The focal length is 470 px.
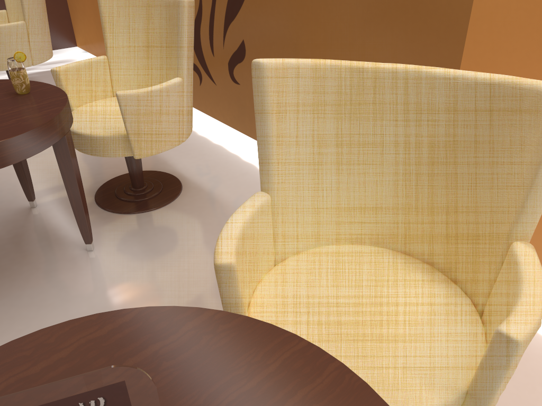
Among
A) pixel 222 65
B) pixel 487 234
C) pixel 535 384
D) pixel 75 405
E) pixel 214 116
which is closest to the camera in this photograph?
pixel 75 405

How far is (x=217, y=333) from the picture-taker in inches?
33.0

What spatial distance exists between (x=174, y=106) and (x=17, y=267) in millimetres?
1005

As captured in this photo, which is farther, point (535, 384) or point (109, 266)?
point (109, 266)

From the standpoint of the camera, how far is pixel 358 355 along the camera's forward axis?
106 centimetres

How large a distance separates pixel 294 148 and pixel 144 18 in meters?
1.64

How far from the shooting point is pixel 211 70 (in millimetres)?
3117

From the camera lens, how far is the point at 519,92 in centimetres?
103

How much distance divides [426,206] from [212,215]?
1.34 meters

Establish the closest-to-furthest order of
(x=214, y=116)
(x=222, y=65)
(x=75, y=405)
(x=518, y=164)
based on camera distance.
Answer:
(x=75, y=405)
(x=518, y=164)
(x=222, y=65)
(x=214, y=116)

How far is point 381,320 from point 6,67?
3498 millimetres

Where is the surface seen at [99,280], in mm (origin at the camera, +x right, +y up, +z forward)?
(-729, -331, 1991)

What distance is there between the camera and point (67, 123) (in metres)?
1.87

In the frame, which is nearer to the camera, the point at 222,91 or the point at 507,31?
the point at 507,31

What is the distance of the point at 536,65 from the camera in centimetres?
151

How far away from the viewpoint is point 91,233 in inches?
84.3

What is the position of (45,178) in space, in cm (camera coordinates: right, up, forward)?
(-134, 14, 278)

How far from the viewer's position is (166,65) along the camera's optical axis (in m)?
2.51

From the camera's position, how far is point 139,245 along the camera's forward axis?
2206 millimetres

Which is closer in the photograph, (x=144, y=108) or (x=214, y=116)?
(x=144, y=108)

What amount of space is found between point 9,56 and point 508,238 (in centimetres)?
364

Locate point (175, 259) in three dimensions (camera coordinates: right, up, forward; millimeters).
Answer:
(-427, -256, 2108)

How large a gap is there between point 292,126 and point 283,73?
0.14 meters
